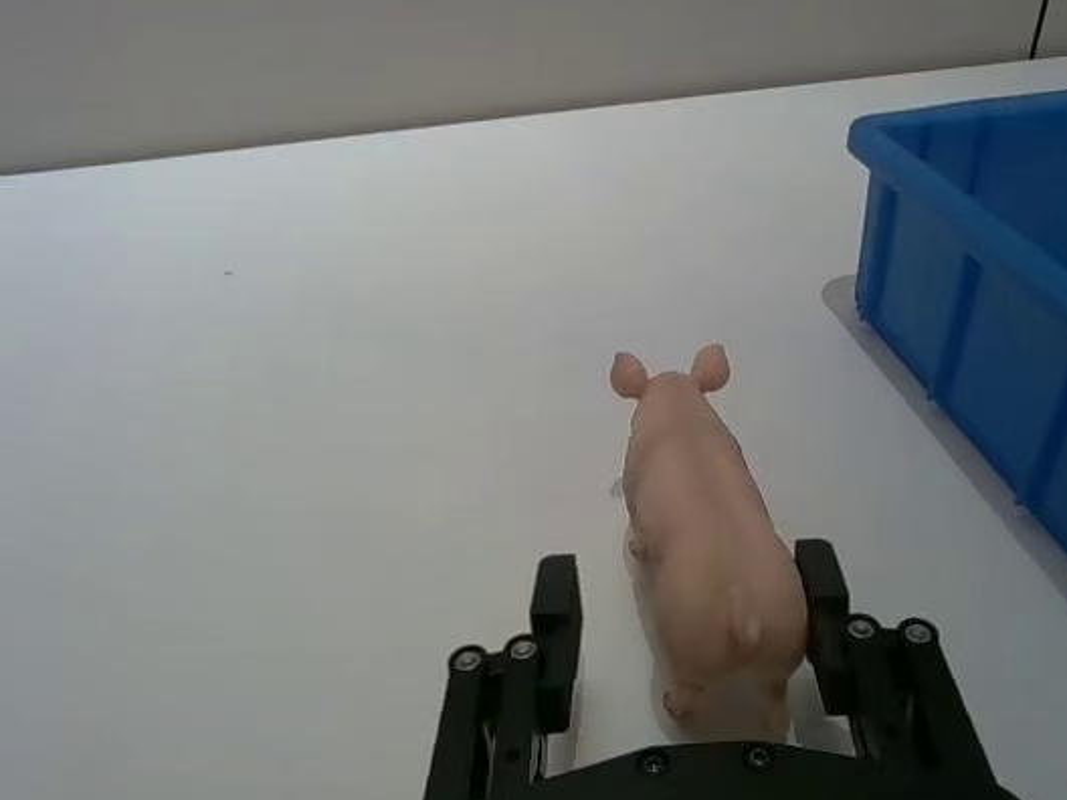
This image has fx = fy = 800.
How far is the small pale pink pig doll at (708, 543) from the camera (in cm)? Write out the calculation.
True size ≈ 2.9 cm
Edges: (639, 559), (773, 530)
Size in pixels = √((773 − 639)² + (559 − 530)²) = 137 px
Depth = focal length × true size / size in pixels = 800 × 2.9 / 137 = 16.9 cm
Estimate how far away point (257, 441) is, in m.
0.24
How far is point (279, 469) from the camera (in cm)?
23.3
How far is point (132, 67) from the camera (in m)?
0.40
